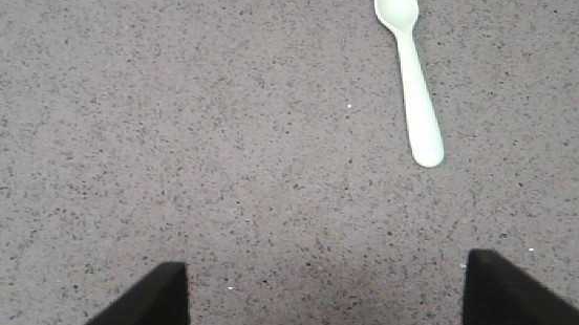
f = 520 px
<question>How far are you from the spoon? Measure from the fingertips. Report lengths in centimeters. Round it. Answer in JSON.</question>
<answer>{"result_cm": 30}</answer>
